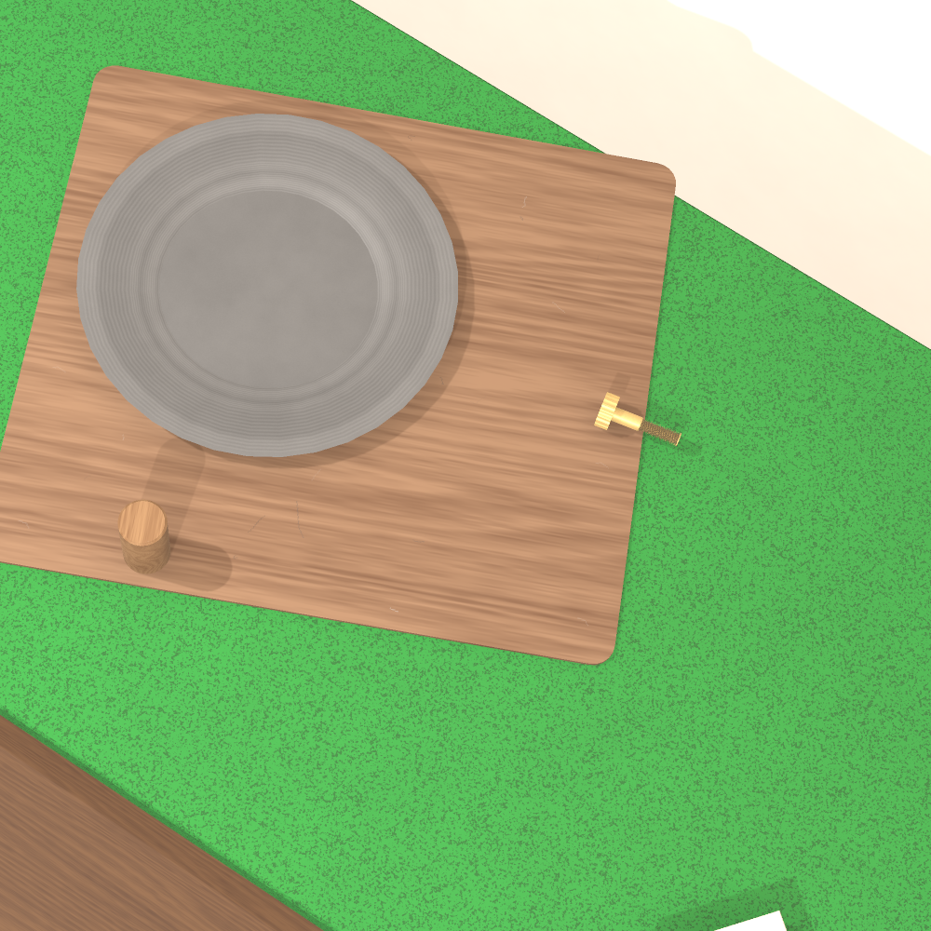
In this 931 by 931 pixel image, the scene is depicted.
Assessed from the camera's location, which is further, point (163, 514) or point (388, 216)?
point (388, 216)

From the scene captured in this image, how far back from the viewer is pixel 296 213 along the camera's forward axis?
1.49 meters

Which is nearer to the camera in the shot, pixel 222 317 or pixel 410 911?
pixel 410 911

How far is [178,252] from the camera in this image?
1.47m

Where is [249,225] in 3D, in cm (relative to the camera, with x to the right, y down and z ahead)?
(-14.7, -16.4, 148.1)

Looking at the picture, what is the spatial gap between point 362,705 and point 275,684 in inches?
2.24

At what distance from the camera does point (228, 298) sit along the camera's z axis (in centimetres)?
146.0

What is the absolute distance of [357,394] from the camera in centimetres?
143.6

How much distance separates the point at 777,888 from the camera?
1356mm

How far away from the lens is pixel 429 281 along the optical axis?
4.818ft

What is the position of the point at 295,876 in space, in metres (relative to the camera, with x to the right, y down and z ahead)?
(-0.104, 0.253, 1.332)

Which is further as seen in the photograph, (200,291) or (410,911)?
(200,291)

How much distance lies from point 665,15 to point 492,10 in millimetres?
206

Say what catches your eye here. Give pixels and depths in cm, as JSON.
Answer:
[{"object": "cylinder", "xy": [144, 536], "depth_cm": 133.7}]

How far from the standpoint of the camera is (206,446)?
1.41m

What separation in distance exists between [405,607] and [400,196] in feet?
0.95

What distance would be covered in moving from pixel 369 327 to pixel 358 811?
0.33 metres

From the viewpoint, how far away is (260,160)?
58.77 inches
